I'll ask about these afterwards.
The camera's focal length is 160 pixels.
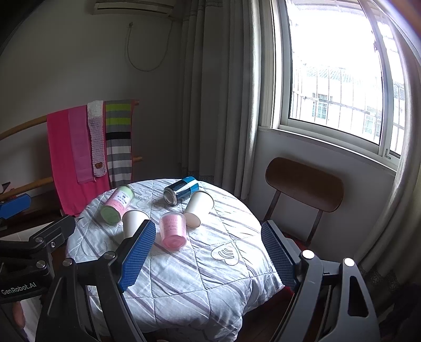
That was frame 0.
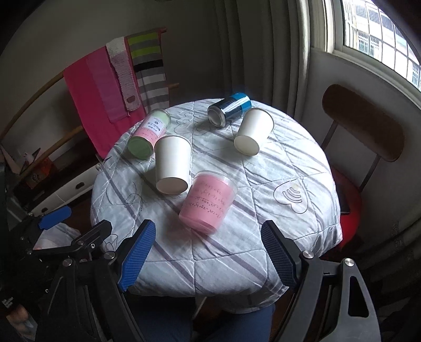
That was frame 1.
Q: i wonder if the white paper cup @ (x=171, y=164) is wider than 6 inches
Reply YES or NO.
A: NO
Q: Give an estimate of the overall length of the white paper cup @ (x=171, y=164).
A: 4 inches
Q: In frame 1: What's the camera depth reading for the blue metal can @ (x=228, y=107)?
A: 14 inches
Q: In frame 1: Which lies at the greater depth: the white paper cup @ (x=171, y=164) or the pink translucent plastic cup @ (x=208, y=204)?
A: the white paper cup
